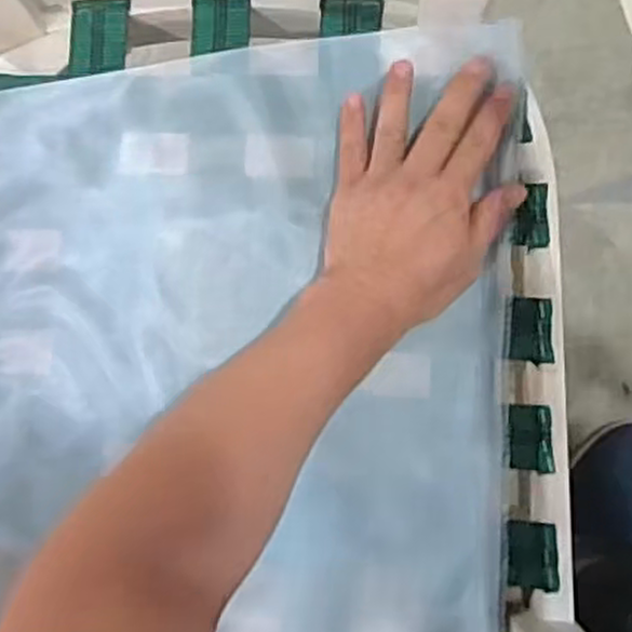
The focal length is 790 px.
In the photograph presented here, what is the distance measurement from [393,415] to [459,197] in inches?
6.08

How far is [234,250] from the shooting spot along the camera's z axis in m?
0.564

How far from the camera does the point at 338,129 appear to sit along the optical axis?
1.829ft

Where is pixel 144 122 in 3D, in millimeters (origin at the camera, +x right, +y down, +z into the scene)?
(-128, -143, 575)

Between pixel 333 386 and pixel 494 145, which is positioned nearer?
pixel 333 386

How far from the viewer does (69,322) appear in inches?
22.58

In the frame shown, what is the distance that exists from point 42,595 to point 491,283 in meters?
0.352

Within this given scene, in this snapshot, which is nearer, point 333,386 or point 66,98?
point 333,386

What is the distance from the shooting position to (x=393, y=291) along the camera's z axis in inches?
19.25

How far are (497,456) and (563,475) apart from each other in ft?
0.155

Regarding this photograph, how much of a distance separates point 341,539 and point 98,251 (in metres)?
0.272

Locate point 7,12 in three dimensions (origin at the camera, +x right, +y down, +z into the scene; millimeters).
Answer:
(-218, -214, 543)

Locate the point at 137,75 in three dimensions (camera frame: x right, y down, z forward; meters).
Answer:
(-0.134, -0.180, 0.580)

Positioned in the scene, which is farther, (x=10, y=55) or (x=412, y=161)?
(x=10, y=55)

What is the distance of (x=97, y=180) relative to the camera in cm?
57.7

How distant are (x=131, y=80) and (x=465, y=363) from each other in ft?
1.048

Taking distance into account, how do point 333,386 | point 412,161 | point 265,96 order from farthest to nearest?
1. point 265,96
2. point 412,161
3. point 333,386

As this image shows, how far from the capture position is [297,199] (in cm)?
56.4

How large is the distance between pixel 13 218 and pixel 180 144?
0.458 ft

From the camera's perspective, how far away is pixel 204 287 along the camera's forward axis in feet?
1.858

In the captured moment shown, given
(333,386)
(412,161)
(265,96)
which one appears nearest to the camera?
(333,386)

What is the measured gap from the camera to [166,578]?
0.349 metres

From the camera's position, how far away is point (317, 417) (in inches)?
17.74
